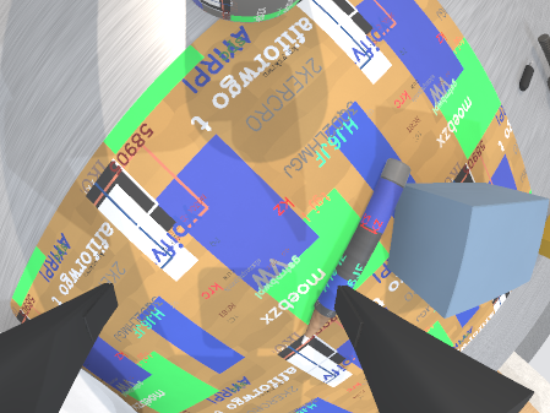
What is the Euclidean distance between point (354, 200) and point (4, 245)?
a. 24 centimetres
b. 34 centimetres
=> a. 24 centimetres
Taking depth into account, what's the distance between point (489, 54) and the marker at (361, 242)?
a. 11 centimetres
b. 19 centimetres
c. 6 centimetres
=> b. 19 centimetres
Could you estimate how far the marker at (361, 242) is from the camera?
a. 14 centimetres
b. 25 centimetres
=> a. 14 centimetres
